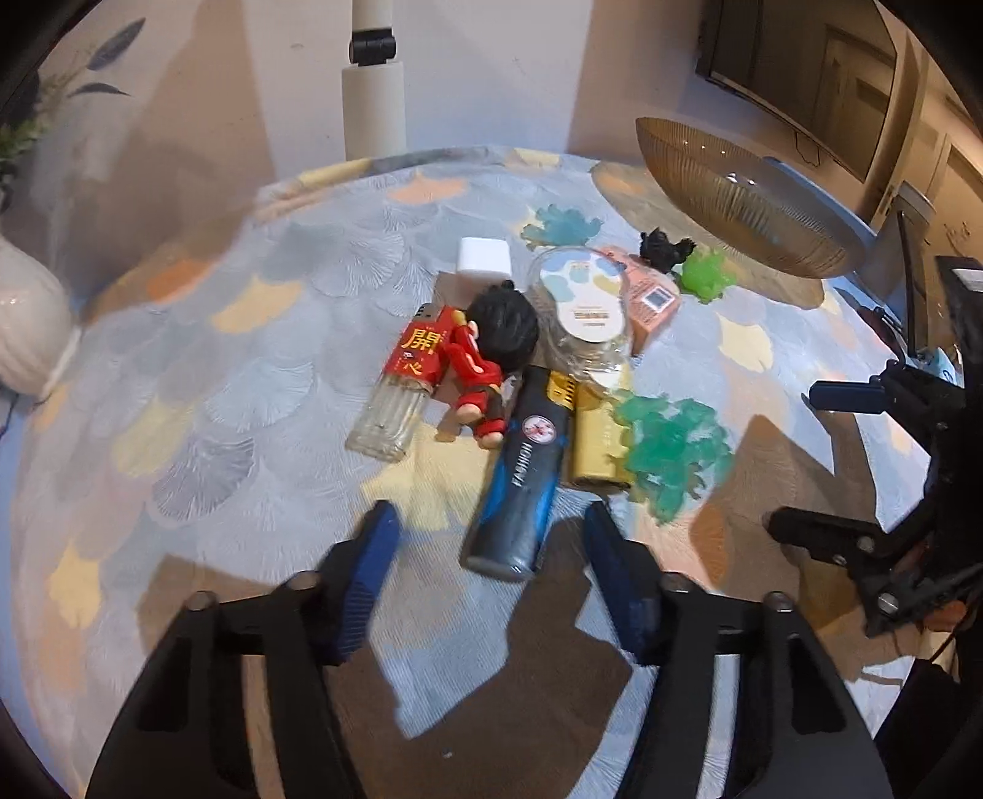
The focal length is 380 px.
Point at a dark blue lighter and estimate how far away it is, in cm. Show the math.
Pixel: (523, 474)
Edges: (495, 465), (558, 486)
Span in pixels = sqrt((558 - 495)^2 + (486 - 465)^2) = 66 px
True span: about 2.2 cm
Distance = focal length * true span / span in pixels = 380 * 2.2 / 66 = 12.7 cm
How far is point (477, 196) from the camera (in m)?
0.226
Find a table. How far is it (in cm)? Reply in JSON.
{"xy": [215, 394], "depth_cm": 14.0}
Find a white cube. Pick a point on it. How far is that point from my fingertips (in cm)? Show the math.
Where the fingertips would meet: pixel (486, 509), depth: about 13.1 cm
White cube: pixel (484, 255), depth: about 16.7 cm
Ahead = object depth - fingertip depth = 16.7 - 13.1 = 3.6 cm
Right of the fingertips: about -0.1 cm
Down from the fingertips: about -10.7 cm
Straight-line distance = sqrt(ahead^2 + right^2 + down^2) = sqrt(3.6^2 + (-0.1)^2 + (-10.7)^2) = 11.3 cm
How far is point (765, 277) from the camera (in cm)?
23.3
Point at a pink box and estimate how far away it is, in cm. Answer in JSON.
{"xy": [652, 308], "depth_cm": 16.6}
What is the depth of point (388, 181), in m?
0.226
